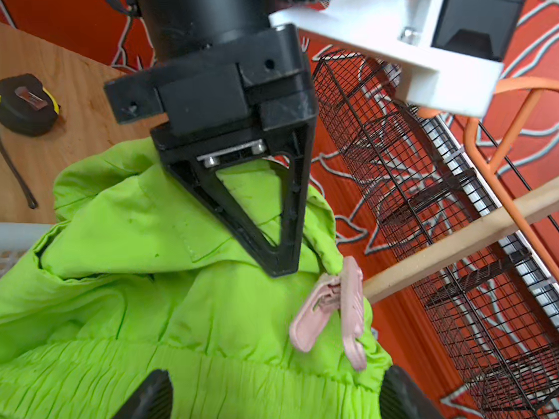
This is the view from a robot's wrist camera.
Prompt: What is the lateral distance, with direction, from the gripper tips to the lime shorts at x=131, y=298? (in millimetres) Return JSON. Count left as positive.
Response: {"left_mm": 91}

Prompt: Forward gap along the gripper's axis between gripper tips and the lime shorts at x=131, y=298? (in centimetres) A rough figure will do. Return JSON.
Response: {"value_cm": 9}

